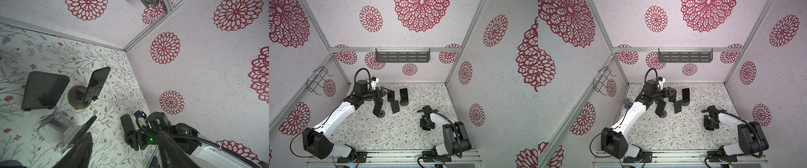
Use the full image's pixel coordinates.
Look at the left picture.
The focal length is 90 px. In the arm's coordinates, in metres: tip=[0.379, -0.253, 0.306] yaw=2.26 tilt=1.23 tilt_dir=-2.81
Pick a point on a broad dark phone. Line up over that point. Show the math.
Broad dark phone: at (43, 88)
Where the gripper would land: (51, 148)
Error right in the picture ≈ -0.079 m
Error up in the picture ≈ 0.103 m
Picture right, in the arm's axes = (cos(yaw), sin(yaw)) = (cos(2.26), sin(2.26)) = (-0.636, 0.772)
Picture up, in the arm's axes = (-sin(yaw), cos(yaw)) = (-0.772, -0.636)
Move = error right · picture right + error up · picture up = -0.079 · (-0.636, 0.772) + 0.103 · (-0.772, -0.636) = (-0.029, -0.126) m
New position = tip + move = (0.379, -0.253) + (-0.029, -0.126) = (0.350, -0.379) m
Length of the move = √((-0.029)² + (-0.126)²) = 0.129 m
Lined up to begin with (within 0.02 m)? 0.129 ≥ 0.02, so no
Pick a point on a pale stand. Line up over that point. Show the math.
Pale stand: at (42, 109)
Where the gripper would land: (51, 148)
Error right in the picture ≈ -0.060 m
Error up in the picture ≈ 0.088 m
Picture right, in the arm's axes = (cos(yaw), sin(yaw)) = (cos(2.26), sin(2.26)) = (-0.636, 0.772)
Picture up, in the arm's axes = (-sin(yaw), cos(yaw)) = (-0.772, -0.636)
Move = error right · picture right + error up · picture up = -0.060 · (-0.636, 0.772) + 0.088 · (-0.772, -0.636) = (-0.030, -0.102) m
New position = tip + move = (0.379, -0.253) + (-0.030, -0.102) = (0.349, -0.355) m
Length of the move = √((-0.030)² + (-0.102)²) = 0.106 m
Lined up to begin with (within 0.02 m)? 0.106 ≥ 0.02, so no
